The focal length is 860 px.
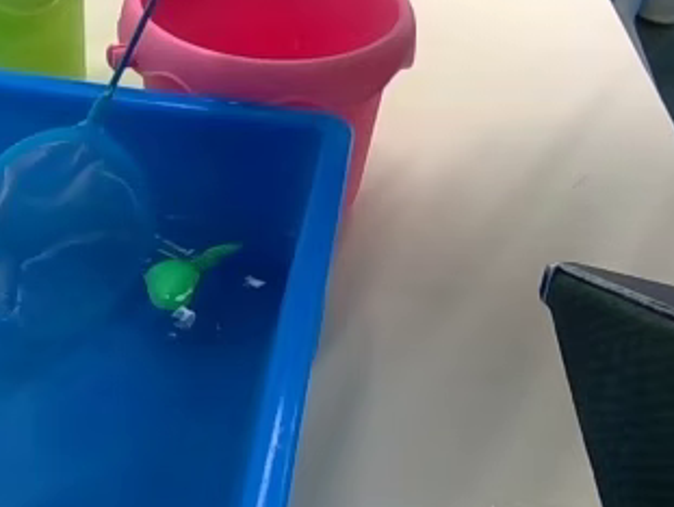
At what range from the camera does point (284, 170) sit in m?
0.280

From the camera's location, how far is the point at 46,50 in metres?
0.336

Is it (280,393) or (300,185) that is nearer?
(280,393)

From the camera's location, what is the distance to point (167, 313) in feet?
0.937

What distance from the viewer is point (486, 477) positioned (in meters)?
0.276

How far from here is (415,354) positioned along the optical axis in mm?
312

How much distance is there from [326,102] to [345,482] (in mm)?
123

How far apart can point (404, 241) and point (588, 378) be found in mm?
272

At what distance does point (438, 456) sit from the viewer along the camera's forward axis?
0.280 m

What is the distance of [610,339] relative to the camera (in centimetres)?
8.9

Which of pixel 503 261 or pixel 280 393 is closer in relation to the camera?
pixel 280 393

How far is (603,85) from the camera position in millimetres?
492

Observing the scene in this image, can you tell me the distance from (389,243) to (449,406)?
8.9 centimetres

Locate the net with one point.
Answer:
(53, 215)

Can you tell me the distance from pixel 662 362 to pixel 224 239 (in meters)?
0.227

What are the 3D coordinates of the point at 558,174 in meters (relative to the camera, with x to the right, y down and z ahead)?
(0.105, -0.038, 0.421)

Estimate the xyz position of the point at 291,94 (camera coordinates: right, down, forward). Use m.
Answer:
(-0.016, -0.053, 0.281)
